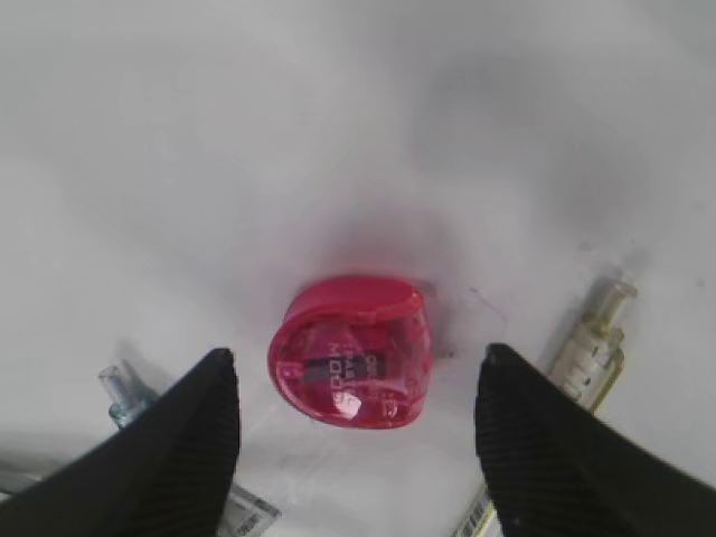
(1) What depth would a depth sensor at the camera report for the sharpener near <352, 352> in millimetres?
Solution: 133 mm
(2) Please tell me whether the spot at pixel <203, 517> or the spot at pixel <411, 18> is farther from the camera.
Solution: the spot at pixel <411, 18>
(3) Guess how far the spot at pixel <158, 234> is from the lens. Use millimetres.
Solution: 146 mm
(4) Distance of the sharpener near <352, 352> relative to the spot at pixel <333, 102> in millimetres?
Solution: 60 mm
